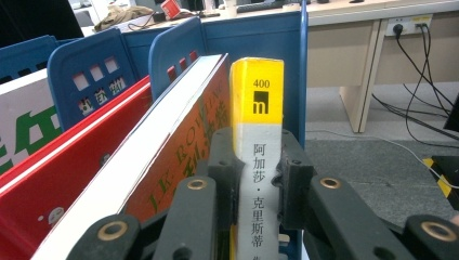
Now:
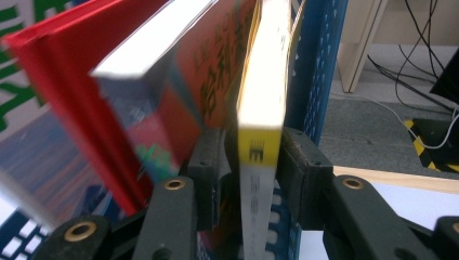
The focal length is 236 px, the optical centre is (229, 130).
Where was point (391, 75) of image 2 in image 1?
[399, 112]
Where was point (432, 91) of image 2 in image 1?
[446, 127]
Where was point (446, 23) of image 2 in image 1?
[444, 61]
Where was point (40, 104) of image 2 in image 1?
hidden
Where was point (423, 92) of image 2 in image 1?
[437, 127]
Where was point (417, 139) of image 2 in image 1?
[441, 178]
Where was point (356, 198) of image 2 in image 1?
on the gripper
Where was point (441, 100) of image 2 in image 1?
[458, 134]
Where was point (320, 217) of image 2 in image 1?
on the gripper
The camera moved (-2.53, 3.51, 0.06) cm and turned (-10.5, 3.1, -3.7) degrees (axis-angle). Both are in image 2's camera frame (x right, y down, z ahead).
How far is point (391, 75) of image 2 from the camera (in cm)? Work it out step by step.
In image 1: (399, 112)
Lens distortion: small
With the camera's turn undone = (399, 112) rotated by (10.5, -3.1, 3.7) degrees = (387, 80)
Shift in y = 80 - 75 = 5 px, too small to triangulate
Estimated depth ≈ 160.0 cm
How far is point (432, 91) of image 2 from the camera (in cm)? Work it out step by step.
In image 1: (446, 127)
Lens distortion: small
With the camera's turn undone = (446, 127) rotated by (10.5, -3.1, 3.7) degrees = (427, 98)
Shift in y = 98 - 91 = 7 px, too small to triangulate
Estimated depth ≈ 119.4 cm
